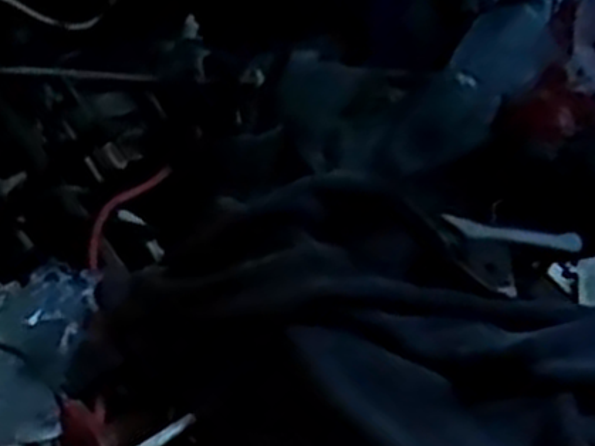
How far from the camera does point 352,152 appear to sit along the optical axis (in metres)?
0.829

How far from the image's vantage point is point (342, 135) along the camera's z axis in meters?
0.820

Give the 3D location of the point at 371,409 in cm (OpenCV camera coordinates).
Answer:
(3.5, 9.0, 53.7)

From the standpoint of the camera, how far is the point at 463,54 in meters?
0.905

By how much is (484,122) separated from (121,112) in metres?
0.269

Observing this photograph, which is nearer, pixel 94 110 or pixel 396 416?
pixel 396 416

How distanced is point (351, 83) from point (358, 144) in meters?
0.045

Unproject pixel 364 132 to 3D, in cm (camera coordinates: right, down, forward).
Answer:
(4.9, -6.6, 83.1)

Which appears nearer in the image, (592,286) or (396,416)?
(396,416)

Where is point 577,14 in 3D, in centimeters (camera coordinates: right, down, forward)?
(18.0, -13.4, 74.6)

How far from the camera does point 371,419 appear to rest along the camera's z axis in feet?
1.749

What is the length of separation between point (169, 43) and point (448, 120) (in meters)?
0.233

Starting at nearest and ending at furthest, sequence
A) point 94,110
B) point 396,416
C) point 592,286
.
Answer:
1. point 396,416
2. point 592,286
3. point 94,110

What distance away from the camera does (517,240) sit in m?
0.696

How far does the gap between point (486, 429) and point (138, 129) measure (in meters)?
0.386

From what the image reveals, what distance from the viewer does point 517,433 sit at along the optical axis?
1.775 ft

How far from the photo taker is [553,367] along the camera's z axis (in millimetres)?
562

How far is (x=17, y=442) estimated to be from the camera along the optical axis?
1.787 feet

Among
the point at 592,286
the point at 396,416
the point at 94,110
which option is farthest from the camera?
the point at 94,110

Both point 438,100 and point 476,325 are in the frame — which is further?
point 438,100

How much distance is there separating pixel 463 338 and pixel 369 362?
0.178ft

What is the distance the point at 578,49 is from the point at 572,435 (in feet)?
1.015

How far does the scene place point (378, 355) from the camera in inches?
21.76
